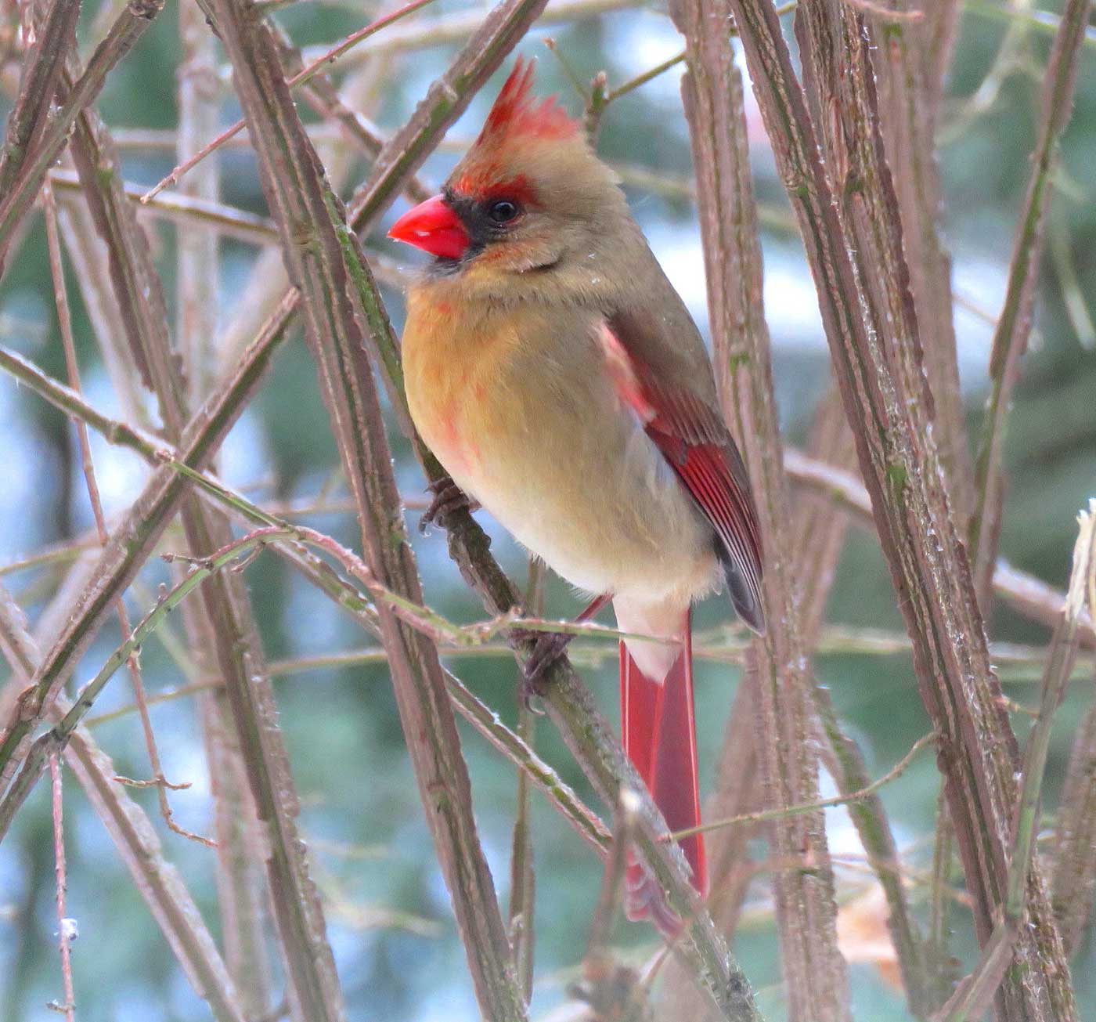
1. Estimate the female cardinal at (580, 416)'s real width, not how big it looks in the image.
7.4 centimeters
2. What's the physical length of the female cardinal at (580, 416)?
21.9 centimeters
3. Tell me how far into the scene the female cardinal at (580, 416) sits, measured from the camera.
54.7 centimeters
